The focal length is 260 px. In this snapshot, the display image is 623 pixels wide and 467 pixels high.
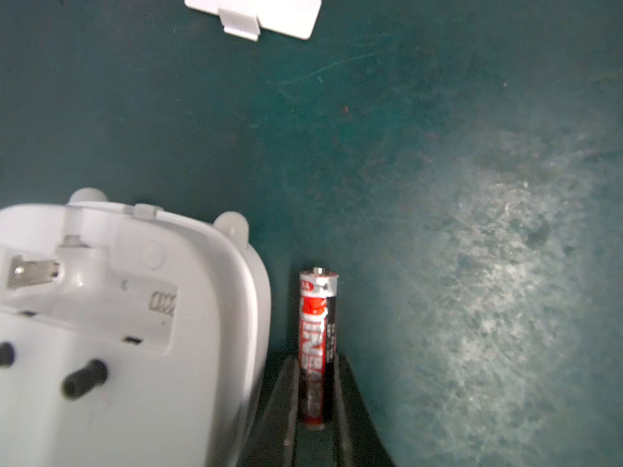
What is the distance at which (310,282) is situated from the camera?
85 mm

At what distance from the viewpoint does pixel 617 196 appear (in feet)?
0.28

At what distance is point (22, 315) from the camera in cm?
7.6

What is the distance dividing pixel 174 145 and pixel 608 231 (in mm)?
159

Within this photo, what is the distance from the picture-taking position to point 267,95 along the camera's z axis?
0.10 metres

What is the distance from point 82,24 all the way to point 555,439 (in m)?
0.24

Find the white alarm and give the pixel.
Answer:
(86, 323)

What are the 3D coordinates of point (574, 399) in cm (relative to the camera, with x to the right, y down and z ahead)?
(8.5, 5.1, 8.4)

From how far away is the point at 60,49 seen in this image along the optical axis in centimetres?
11.8

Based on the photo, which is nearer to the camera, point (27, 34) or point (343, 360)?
point (343, 360)

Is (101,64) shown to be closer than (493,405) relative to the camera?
No

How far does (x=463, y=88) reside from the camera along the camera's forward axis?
9.1cm

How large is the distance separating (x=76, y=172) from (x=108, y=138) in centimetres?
2.0

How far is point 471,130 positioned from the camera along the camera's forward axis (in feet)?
0.29

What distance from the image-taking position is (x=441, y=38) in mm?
92

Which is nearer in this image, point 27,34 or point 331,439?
point 331,439

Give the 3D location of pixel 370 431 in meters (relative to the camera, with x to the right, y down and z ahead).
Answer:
(0.015, 0.046, 0.066)

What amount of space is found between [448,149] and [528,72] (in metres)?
0.04
